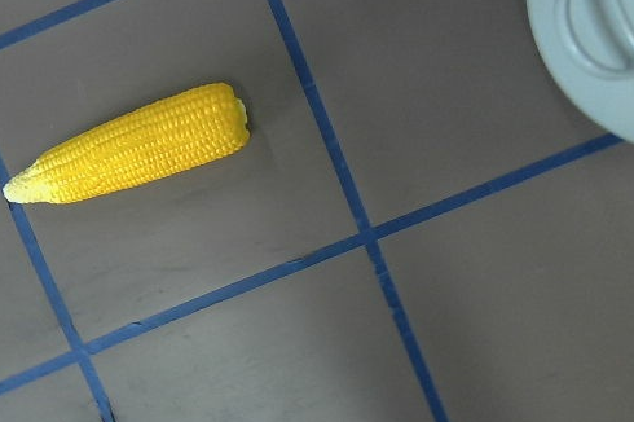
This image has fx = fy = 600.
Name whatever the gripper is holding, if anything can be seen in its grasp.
nothing visible
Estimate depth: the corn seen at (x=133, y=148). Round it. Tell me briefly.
The camera is separated from the corn seen at (x=133, y=148) by 41 cm.
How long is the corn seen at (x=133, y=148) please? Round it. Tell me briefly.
Along its longest axis, the corn seen at (x=133, y=148) measures 19 cm.
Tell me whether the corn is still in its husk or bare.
The corn is bare, with its yellow kernels showing.
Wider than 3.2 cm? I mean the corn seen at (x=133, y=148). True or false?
True
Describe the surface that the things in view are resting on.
grey surface with blue grid lines
